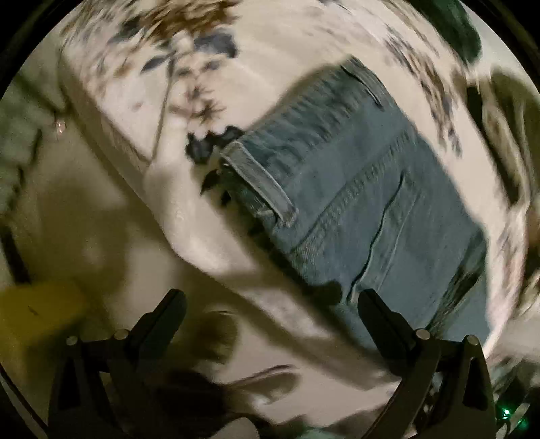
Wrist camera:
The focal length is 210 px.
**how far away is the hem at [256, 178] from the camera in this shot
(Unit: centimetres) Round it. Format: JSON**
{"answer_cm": 14}

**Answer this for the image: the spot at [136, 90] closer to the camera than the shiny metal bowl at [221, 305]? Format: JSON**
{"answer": null}

